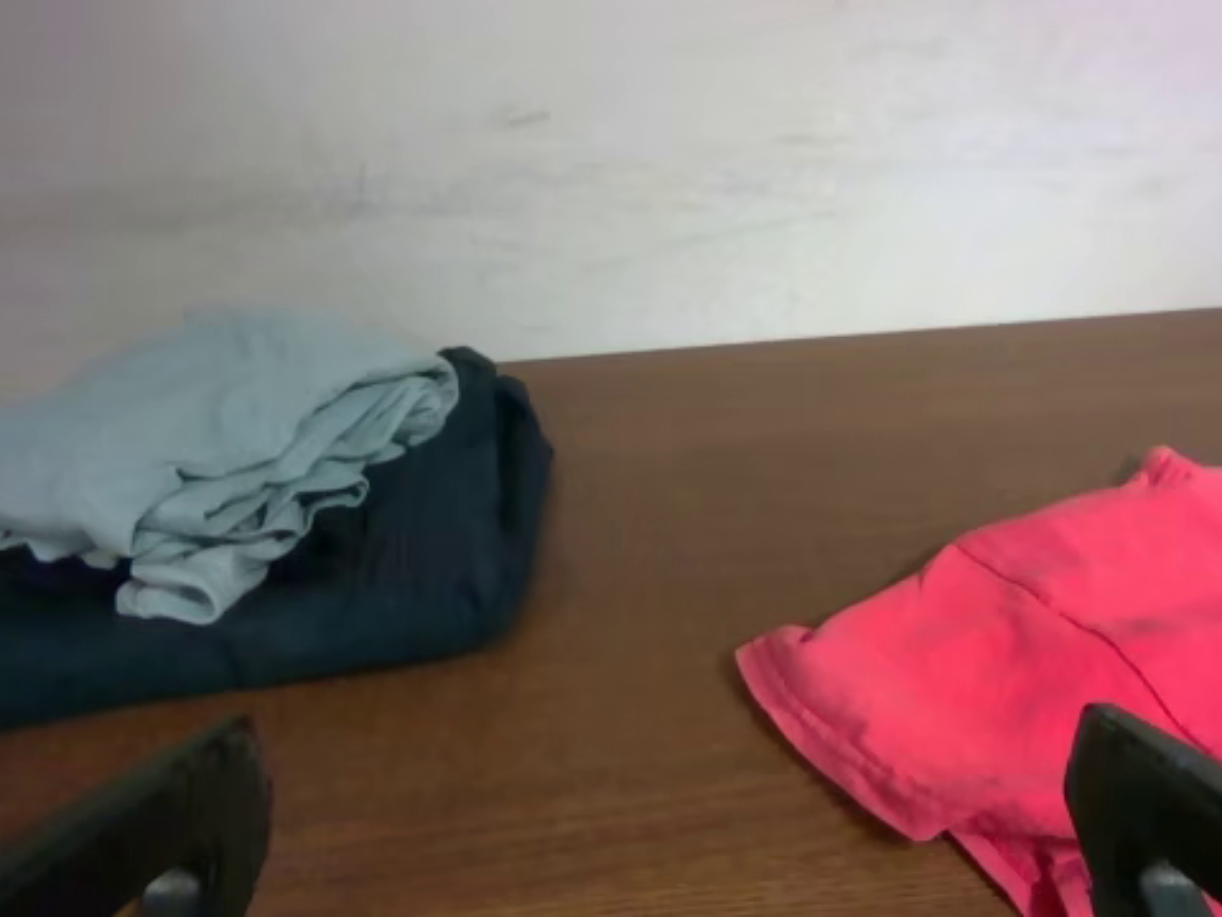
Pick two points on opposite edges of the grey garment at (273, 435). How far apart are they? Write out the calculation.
Real size: about 19.9 cm
Edges: (24, 544), (447, 361)
Size in the image = sqrt((447 - 24)^2 + (544 - 361)^2) = 461 px
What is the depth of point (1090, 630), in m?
0.31
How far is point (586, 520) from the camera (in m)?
0.43
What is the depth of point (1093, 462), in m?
0.46
